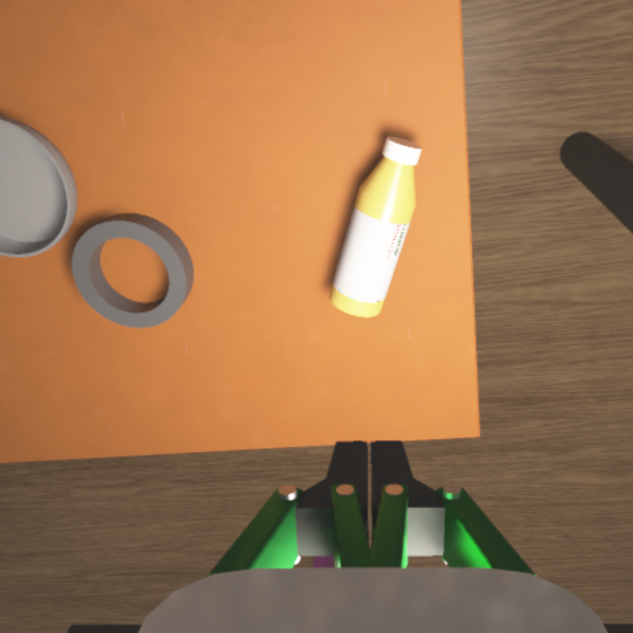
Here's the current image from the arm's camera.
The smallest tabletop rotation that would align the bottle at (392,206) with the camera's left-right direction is 76 degrees.
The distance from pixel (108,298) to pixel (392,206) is 11.5 inches.
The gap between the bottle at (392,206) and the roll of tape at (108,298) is 5.3 inches.
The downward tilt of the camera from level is 62 degrees.
